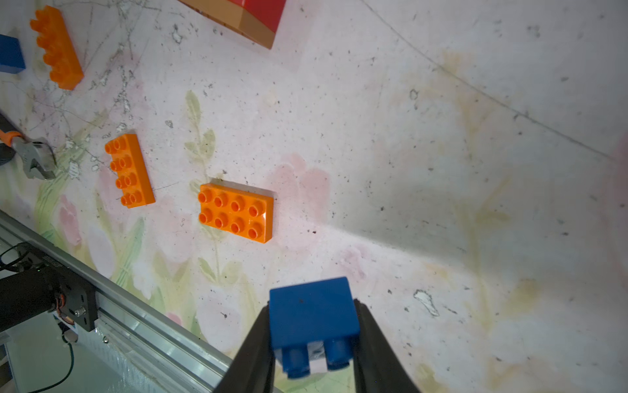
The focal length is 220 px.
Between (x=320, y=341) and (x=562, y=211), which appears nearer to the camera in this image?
(x=320, y=341)

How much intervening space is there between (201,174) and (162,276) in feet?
0.427

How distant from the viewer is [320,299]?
84 millimetres

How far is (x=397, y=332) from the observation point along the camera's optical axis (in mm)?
148

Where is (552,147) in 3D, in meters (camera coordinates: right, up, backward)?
(0.112, 0.019, -0.101)

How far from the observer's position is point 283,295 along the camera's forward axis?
3.39 inches

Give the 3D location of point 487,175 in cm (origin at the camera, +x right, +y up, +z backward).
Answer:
(9.1, 0.8, -11.3)

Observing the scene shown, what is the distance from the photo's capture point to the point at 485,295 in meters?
0.123

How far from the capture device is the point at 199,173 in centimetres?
18.9

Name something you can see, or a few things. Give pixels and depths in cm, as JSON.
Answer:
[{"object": "blue square brick", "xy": [311, 312], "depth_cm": 8.1}]

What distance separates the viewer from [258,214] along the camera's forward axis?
0.156m

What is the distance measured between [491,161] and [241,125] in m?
0.156

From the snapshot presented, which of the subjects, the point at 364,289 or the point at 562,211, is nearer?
the point at 562,211

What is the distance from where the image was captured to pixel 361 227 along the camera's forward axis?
143mm

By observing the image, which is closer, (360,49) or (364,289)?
(360,49)

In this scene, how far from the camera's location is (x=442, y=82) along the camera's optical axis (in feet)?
0.369

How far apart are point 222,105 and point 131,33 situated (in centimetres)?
11.2

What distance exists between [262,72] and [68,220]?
34.9 cm
